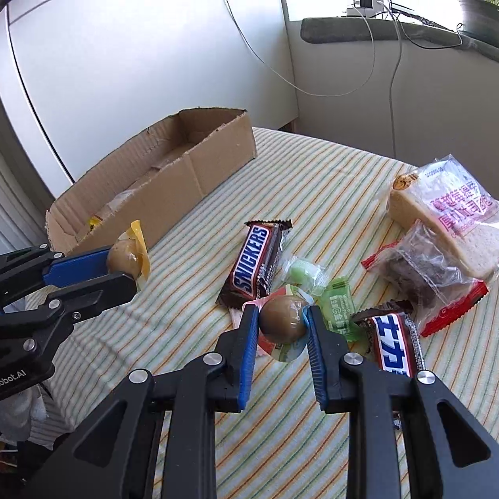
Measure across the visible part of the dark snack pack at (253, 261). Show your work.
True size ~ 2.9 cm
Edges: (237, 256), (275, 270)
Apparent size = sqrt((275 - 237)**2 + (270 - 256)**2) = 40 px
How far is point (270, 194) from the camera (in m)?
0.245
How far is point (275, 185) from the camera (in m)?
0.252
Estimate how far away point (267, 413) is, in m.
0.121
